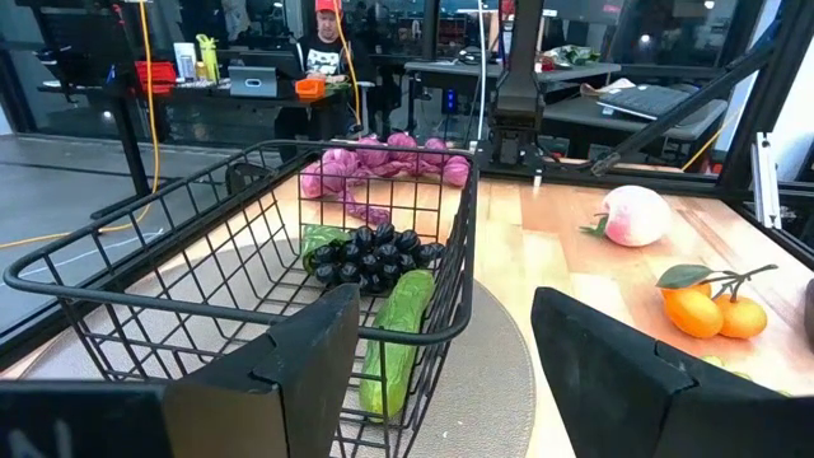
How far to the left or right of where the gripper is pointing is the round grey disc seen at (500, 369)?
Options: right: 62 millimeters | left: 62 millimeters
right: 62 millimeters
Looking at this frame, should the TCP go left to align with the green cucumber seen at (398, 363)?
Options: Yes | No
Yes
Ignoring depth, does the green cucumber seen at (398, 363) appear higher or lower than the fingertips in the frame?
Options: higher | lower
lower
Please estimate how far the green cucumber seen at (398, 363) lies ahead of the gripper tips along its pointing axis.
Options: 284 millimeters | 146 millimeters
146 millimeters
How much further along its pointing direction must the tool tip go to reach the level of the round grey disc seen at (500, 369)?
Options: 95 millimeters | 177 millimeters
177 millimeters
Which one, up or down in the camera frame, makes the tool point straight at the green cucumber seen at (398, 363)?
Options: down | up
down
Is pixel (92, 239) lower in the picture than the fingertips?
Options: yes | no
no
